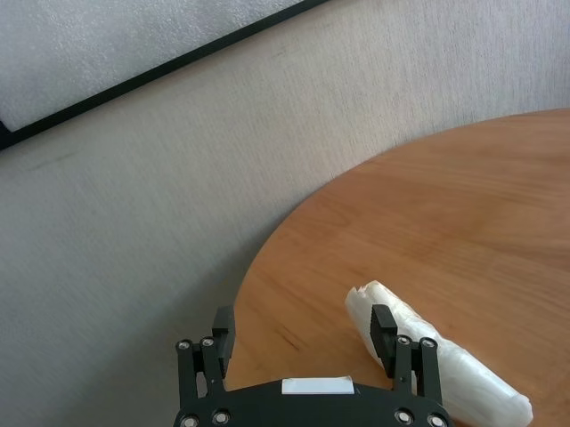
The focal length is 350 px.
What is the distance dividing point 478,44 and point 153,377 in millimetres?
773

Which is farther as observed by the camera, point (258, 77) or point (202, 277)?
point (202, 277)

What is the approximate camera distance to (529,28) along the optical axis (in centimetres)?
58.8

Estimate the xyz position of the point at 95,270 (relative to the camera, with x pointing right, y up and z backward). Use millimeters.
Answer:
(-260, -75, -487)

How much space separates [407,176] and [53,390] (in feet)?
2.031

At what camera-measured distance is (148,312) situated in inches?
21.25

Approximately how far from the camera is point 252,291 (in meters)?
0.408

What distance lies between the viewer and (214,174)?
496 mm

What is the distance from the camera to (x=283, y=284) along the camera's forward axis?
39.8cm

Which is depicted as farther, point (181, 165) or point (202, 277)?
point (202, 277)

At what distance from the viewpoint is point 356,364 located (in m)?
0.282

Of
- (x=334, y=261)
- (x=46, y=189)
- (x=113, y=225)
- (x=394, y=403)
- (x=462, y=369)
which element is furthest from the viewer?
(x=113, y=225)

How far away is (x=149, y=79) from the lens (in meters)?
0.398

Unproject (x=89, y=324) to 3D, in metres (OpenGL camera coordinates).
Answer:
(-0.283, -0.159, -0.512)

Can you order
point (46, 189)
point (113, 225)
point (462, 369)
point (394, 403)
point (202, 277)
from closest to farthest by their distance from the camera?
point (394, 403) → point (462, 369) → point (46, 189) → point (113, 225) → point (202, 277)

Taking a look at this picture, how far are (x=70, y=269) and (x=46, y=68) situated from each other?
25.7cm

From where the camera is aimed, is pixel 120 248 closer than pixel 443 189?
No

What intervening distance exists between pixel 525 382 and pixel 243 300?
26.8 centimetres

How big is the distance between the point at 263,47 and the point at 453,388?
0.427 m

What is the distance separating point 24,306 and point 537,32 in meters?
0.915

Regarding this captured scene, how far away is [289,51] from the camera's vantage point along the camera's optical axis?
0.467 metres

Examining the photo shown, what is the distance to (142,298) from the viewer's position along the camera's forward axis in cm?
52.7

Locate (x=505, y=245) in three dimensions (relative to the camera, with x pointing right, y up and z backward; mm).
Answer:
(210, -27, -325)
